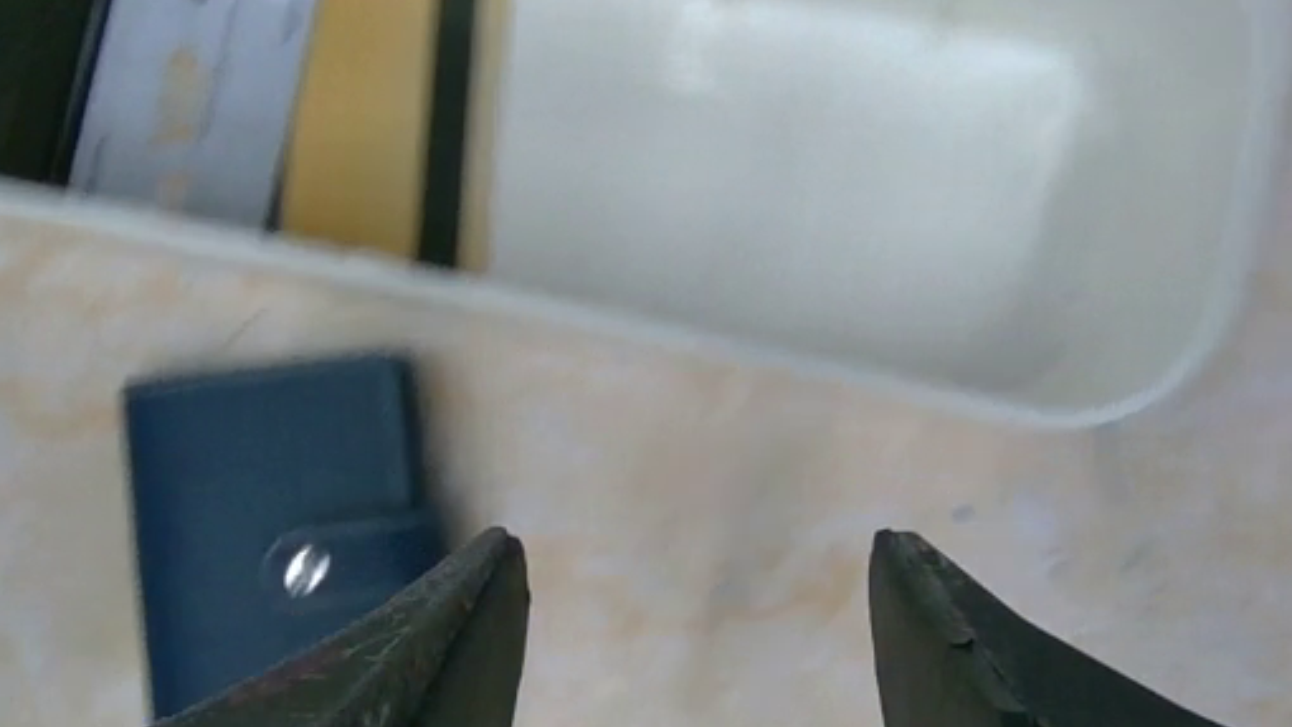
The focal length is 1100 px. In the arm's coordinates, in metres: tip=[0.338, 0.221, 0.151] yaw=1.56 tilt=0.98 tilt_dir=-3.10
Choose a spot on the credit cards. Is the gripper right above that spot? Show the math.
Credit cards: pixel (201, 64)
Where the gripper would land: (747, 537)
Offset right in the image ≈ -0.143 m
Offset up in the image ≈ 0.122 m
Image right, in the arm's axes = (cos(yaw), sin(yaw)) = (cos(1.56), sin(1.56)) = (0.011, 1.000)
Image up, in the arm's axes = (-sin(yaw), cos(yaw)) = (-1.000, 0.011)
Move = offset right · image right + offset up · image up = -0.143 · (0.011, 1.000) + 0.122 · (-1.000, 0.011) = (-0.124, -0.142) m
Target = tip + move = (0.338, 0.221) + (-0.124, -0.142) = (0.214, 0.079) m
Length of the move = √((-0.124)² + (-0.142)²) = 0.189 m
Lined up (within 0.02 m)? 0.189 ≥ 0.02, so no
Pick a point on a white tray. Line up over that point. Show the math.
White tray: pixel (796, 140)
Where the gripper would land: (747, 537)
Offset right in the image ≈ 0.013 m
Offset up in the image ≈ 0.102 m
Image right, in the arm's axes = (cos(yaw), sin(yaw)) = (cos(1.56), sin(1.56)) = (0.011, 1.000)
Image up, in the arm's axes = (-sin(yaw), cos(yaw)) = (-1.000, 0.011)
Move = offset right · image right + offset up · image up = 0.013 · (0.011, 1.000) + 0.102 · (-1.000, 0.011) = (-0.102, 0.014) m
Target = tip + move = (0.338, 0.221) + (-0.102, 0.014) = (0.236, 0.235) m
Length of the move = √((-0.102)² + 0.014²) = 0.103 m
Lined up to begin with (within 0.02 m)? 0.103 ≥ 0.02, so no
